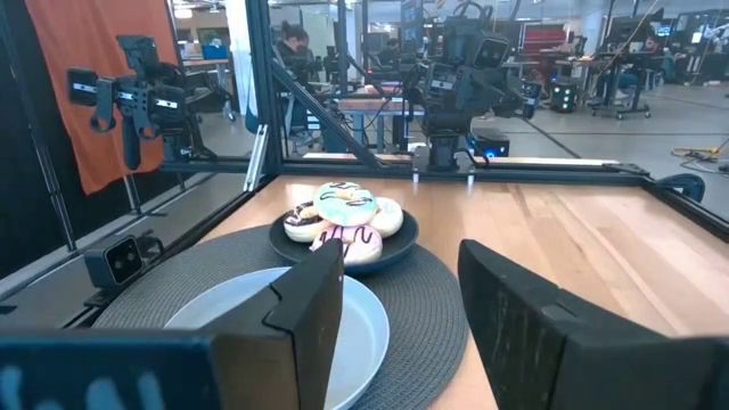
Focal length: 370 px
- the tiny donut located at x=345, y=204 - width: 3.1 inches
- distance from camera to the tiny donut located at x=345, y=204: 18.3 inches
